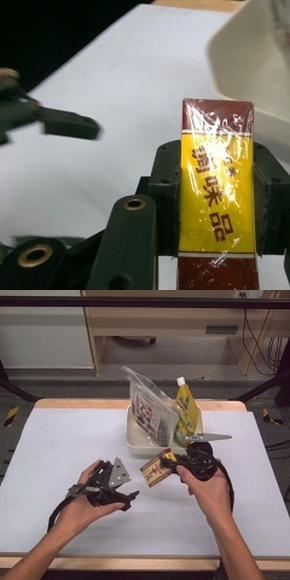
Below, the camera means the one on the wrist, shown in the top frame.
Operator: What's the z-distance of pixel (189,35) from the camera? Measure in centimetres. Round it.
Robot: around 42 centimetres
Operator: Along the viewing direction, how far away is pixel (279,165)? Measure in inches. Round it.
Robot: around 3 inches
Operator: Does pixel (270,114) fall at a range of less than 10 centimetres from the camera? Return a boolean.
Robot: false
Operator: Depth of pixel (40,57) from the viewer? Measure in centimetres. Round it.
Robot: around 108 centimetres
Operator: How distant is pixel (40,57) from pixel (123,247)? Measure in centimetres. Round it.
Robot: around 115 centimetres
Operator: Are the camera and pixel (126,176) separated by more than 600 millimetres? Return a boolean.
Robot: false
